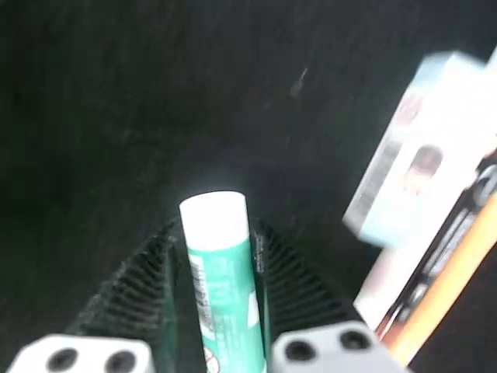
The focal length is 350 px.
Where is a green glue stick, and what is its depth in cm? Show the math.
Position in the image: (219, 272)
Edge pixels: (194, 287), (254, 280)
Apparent size = √((254 − 194)² + (287 − 280)²) = 60 px
True size ≈ 2.1 cm
Distance = focal length × true size ÷ apparent size = 350 × 2.1 ÷ 60 = 12.2 cm
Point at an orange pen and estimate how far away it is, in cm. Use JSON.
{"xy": [446, 284], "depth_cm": 12.6}
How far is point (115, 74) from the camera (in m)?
0.11
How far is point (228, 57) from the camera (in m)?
0.11
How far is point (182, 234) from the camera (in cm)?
12.1
